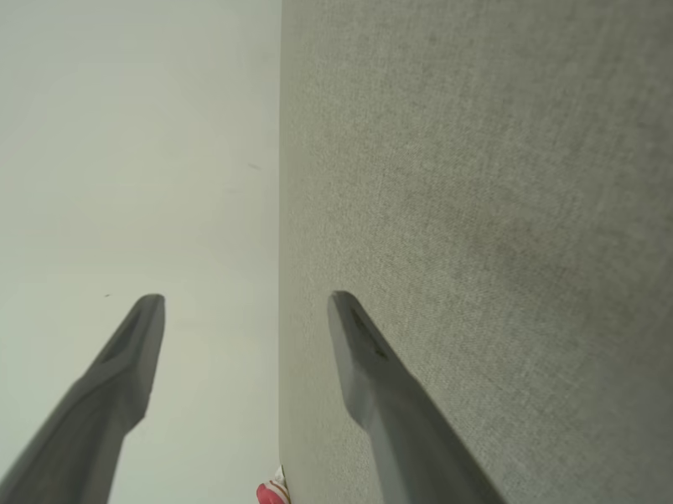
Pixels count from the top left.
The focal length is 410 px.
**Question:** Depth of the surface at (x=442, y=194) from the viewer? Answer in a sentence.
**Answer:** Its depth is about 6.5 inches.

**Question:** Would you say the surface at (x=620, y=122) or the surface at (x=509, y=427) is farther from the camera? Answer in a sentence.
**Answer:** The surface at (x=509, y=427) is more distant.

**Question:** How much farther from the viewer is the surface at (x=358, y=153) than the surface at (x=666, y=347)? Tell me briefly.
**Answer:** 4.7 inches farther.

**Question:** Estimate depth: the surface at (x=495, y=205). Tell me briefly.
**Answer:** Depth: 5.6 inches.

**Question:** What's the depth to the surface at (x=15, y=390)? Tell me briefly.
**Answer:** 20.4 inches, roughly.

